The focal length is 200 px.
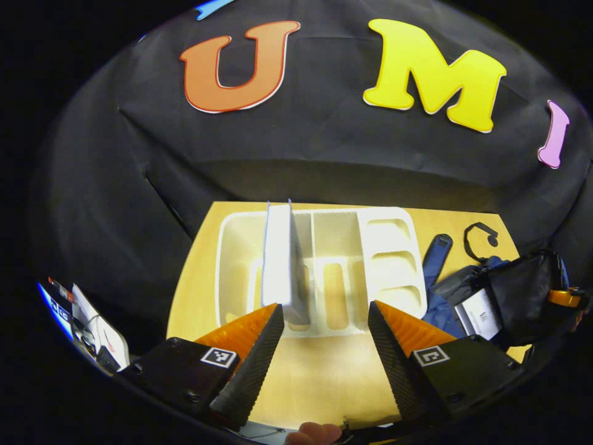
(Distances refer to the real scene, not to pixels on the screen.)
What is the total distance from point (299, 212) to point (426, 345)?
0.29m

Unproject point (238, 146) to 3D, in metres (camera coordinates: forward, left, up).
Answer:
(0.439, 0.150, 0.210)

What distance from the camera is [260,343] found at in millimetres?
89

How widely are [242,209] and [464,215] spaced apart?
751 millimetres

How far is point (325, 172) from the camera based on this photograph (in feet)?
1.59

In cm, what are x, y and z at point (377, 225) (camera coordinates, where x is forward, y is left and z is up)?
(31.4, -13.8, -0.7)

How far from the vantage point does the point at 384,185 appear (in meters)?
0.49

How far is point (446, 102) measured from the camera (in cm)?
25.2

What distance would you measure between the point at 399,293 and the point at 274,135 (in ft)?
1.44

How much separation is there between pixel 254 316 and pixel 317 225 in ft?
0.83

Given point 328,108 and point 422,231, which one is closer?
point 328,108

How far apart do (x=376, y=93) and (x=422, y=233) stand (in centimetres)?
44.9

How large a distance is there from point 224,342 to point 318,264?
36.7 cm

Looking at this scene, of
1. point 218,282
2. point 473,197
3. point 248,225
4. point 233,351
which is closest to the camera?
point 233,351

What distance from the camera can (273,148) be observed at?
0.44 meters

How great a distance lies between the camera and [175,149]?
44.8cm

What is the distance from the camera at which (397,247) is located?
0.28 m

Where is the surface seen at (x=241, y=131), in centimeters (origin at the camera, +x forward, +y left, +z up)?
(40.4, 13.7, 23.8)

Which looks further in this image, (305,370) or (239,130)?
(239,130)

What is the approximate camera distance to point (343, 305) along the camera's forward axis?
1.221ft

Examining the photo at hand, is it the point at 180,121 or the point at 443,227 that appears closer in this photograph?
the point at 180,121

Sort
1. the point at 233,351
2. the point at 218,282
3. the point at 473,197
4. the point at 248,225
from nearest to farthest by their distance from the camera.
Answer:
1. the point at 233,351
2. the point at 218,282
3. the point at 248,225
4. the point at 473,197

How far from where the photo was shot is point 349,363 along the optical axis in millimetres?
289
